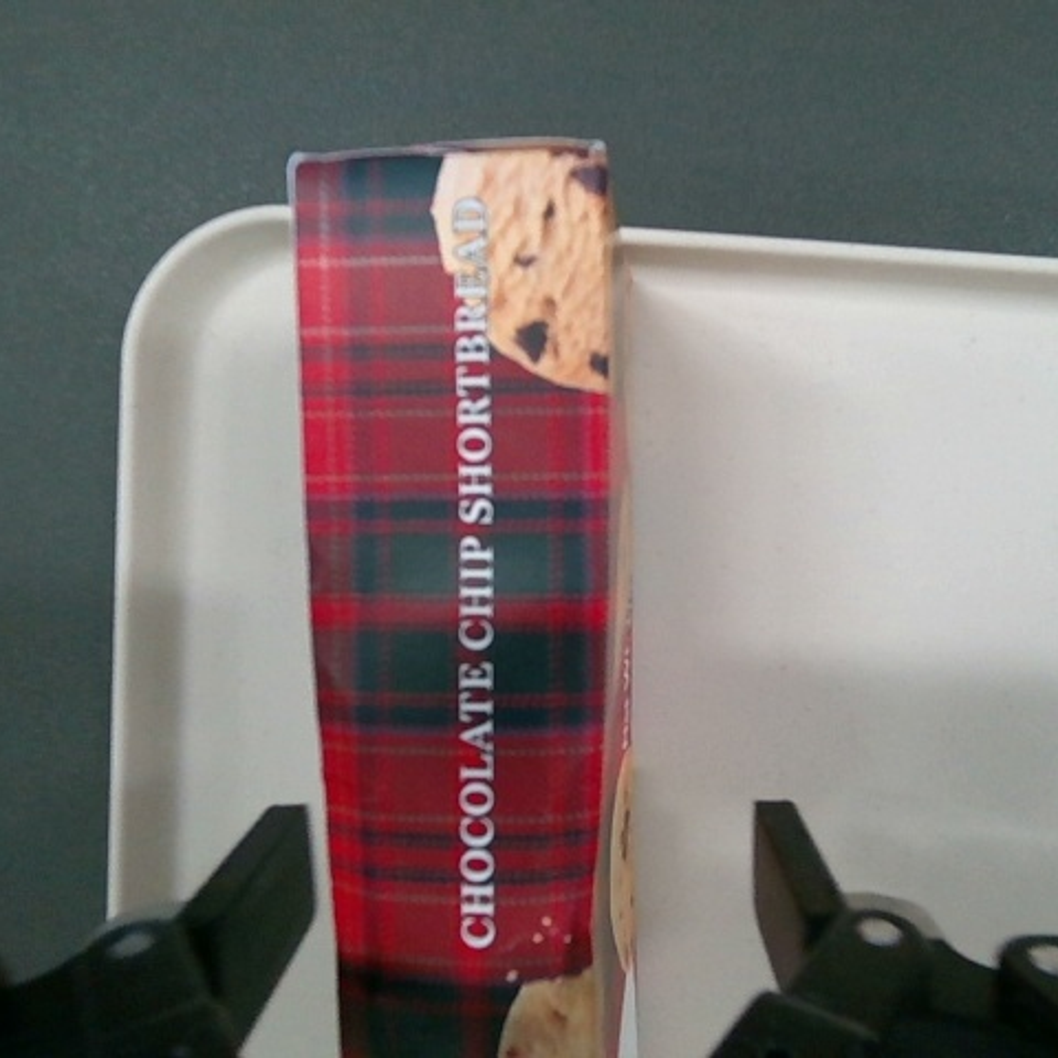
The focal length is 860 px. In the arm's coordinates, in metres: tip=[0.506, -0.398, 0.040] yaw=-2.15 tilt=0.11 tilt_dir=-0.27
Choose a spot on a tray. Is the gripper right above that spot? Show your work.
Tray: at (937, 552)
Spot straight below the gripper: (524, 814)
Error right in the image ≈ 0.090 m
Error up in the image ≈ 0.047 m
Image right, in the arm's axes = (cos(yaw), sin(yaw)) = (cos(-2.15), sin(-2.15)) = (-0.547, -0.837)
Image up, in the arm's axes = (-sin(yaw), cos(yaw)) = (0.837, -0.547)
Move = error right × image right + error up × image up = 0.090 × (-0.547, -0.837) + 0.047 × (0.837, -0.547) = (-0.010, -0.101) m
New position = tip + move = (0.506, -0.398) + (-0.010, -0.101) = (0.496, -0.499) m
Distance to move = √((-0.010)² + (-0.101)²) = 0.101 m
Lined up (within 0.02 m)? 0.101 ≥ 0.02, so no
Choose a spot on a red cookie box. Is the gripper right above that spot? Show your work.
Red cookie box: at (470, 598)
Spot straight below the gripper: (524, 814)
Error right in the image ≈ -0.001 m
Error up in the image ≈ 0.049 m
Image right, in the arm's axes = (cos(yaw), sin(yaw)) = (cos(-2.15), sin(-2.15)) = (-0.547, -0.837)
Image up, in the arm's axes = (-sin(yaw), cos(yaw)) = (0.837, -0.547)
Move = error right × image right + error up × image up = -0.001 × (-0.547, -0.837) + 0.049 × (0.837, -0.547) = (0.042, -0.026) m
New position = tip + move = (0.506, -0.398) + (0.042, -0.026) = (0.548, -0.424) m
Distance to move = √(0.042² + (-0.026)²) = 0.049 m
Lined up (within 0.02 m)? 0.049 ≥ 0.02, so no
